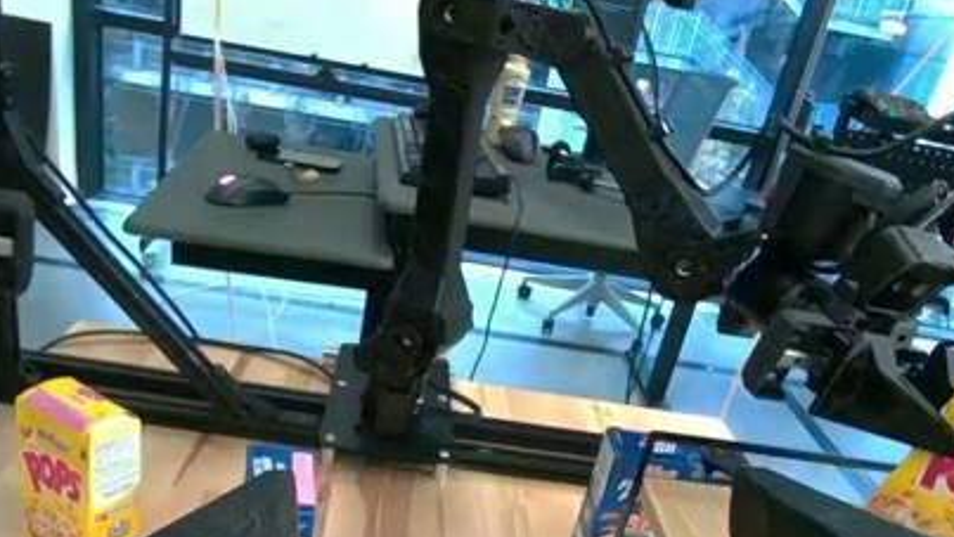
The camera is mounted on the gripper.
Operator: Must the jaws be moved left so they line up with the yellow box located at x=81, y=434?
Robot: Yep
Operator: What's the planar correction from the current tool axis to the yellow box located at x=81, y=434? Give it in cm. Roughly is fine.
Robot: 24 to the left, 15 down
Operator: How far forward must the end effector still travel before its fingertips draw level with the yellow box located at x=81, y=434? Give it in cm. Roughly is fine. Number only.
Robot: 34
